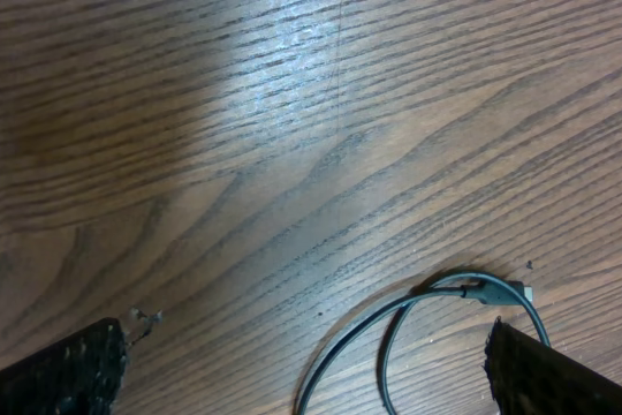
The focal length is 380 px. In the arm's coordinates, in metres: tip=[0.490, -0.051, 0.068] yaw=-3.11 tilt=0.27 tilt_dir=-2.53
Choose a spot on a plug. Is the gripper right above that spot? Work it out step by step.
Plug: at (487, 293)
Going straight down, the gripper lands at: (271, 235)
Gap right in the picture ≈ 0.114 m
Gap up in the picture ≈ -0.041 m
Picture right, in the arm's axes = (cos(yaw), sin(yaw)) = (cos(-3.11), sin(-3.11)) = (-1.000, -0.032)
Picture up, in the arm's axes = (-sin(yaw), cos(yaw)) = (0.032, -1.000)
Move = gap right * picture right + gap up * picture up = 0.114 * (-1.000, -0.032) + (-0.041) * (0.032, -1.000) = (-0.115, 0.037) m
Target = tip + move = (0.490, -0.051) + (-0.115, 0.037) = (0.375, -0.014) m
Distance to move = sqrt((-0.115)^2 + 0.037^2) = 0.121 m
Lined up (within 0.02 m)? 0.121 >= 0.02, so no
